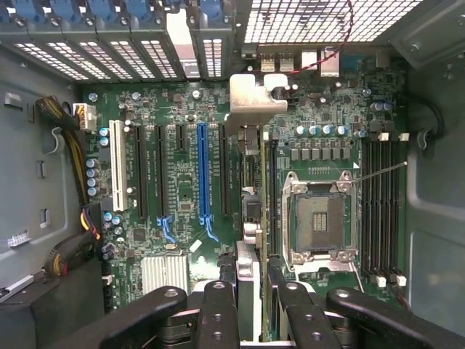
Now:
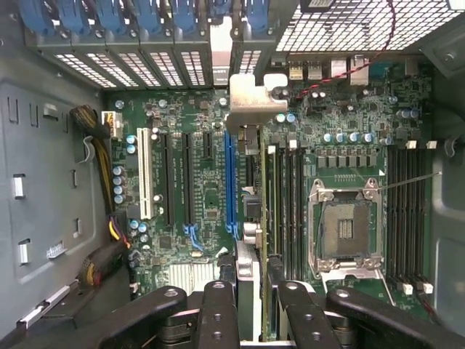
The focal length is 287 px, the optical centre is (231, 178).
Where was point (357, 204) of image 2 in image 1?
[331, 197]
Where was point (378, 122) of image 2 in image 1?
[352, 115]
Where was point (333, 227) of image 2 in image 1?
[307, 220]
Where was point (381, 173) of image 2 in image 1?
[355, 166]
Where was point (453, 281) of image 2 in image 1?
[427, 274]
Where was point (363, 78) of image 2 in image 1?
[333, 69]
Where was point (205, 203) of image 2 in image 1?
[179, 196]
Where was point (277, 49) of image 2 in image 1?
[246, 40]
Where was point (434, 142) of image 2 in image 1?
[407, 135]
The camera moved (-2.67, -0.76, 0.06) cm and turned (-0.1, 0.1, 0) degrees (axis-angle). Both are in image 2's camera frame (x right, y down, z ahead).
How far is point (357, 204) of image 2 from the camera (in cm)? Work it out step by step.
Same point in image 1: (331, 197)
Lens distortion: small
Without the rotation = (331, 197) rotated by (0.1, -0.1, 0) degrees = (330, 196)
Parallax in x = 330 - 357 = -27 px
Pixels from centre = 330 - 231 = 99 px
Depth = (focal length × move right - pixels from centre × move ahead) / parallax = (287 × (-2.67) - 99 × 0.06) / (-27) = (-766.29 - 5.94) / (-27) = -772.23 / (-27) = 28.6 cm
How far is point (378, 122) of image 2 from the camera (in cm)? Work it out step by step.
Same point in image 1: (352, 115)
Lens distortion: small
Without the rotation = (352, 115) rotated by (0.1, -0.1, 0) degrees = (351, 115)
Parallax in x = 351 - 378 = -27 px
Pixels from centre = 351 - 231 = 120 px
Depth = (focal length × move right - pixels from centre × move ahead) / parallax = (287 × (-2.67) - 120 × 0.06) / (-27) = (-766.29 - 7.2) / (-27) = -773.49 / (-27) = 28.6 cm
